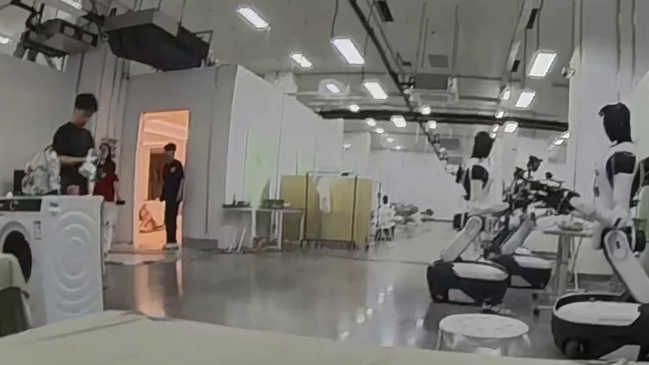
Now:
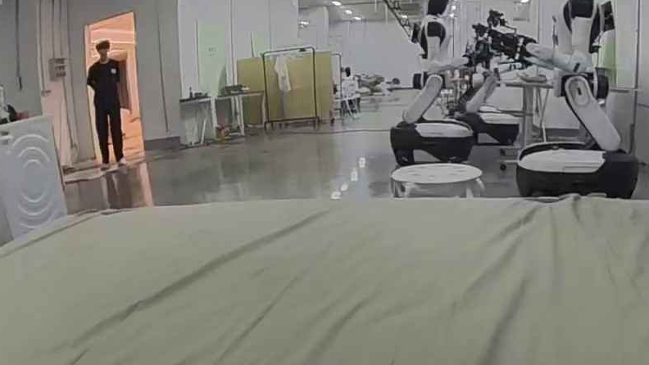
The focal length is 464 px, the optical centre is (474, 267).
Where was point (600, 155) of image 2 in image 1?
[635, 307]
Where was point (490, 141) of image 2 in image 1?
[523, 284]
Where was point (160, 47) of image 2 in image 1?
[209, 149]
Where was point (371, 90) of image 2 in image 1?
[405, 219]
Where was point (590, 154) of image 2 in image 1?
[626, 306]
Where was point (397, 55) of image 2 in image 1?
[432, 187]
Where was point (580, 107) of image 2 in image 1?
[618, 260]
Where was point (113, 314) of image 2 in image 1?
out of view
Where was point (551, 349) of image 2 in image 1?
out of view
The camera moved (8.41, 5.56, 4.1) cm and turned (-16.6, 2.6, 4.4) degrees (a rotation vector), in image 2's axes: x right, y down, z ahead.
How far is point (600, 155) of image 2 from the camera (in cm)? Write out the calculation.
Match in image 1: (635, 307)
Lens distortion: too large to triangulate
Depth ≈ 254.4 cm
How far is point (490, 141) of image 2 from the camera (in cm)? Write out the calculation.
Match in image 1: (523, 284)
Lens distortion: small
With the camera's turn undone = (523, 284) rotated by (16.6, -2.6, -4.4) degrees = (499, 144)
Parallax in x = 499 - 490 = 9 px, too small to triangulate
Depth ≈ 489.5 cm
